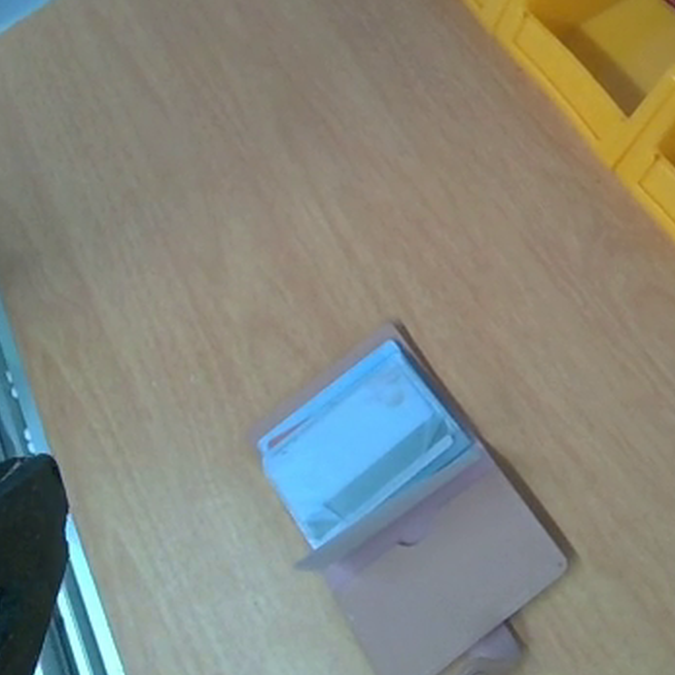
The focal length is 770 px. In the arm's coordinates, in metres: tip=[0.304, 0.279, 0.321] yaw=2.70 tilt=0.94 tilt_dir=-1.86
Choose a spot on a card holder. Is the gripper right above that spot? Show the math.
Card holder: at (426, 594)
Where the gripper would land: (543, 588)
Offset right in the image: about -0.056 m
Offset up in the image: about -0.002 m
Image right, in the arm's axes = (cos(yaw), sin(yaw)) = (cos(2.70), sin(2.70)) = (-0.904, 0.427)
Image up, in the arm's axes = (-sin(yaw), cos(yaw)) = (-0.427, -0.904)
Move = offset right * image right + offset up * image up = -0.056 * (-0.904, 0.427) + (-0.002) * (-0.427, -0.904) = (0.051, -0.022) m
Target = tip + move = (0.304, 0.279) + (0.051, -0.022) = (0.355, 0.257) m
Distance to move = sqrt(0.051^2 + (-0.022)^2) = 0.056 m
Lined up (within 0.02 m)? 0.056 >= 0.02, so no
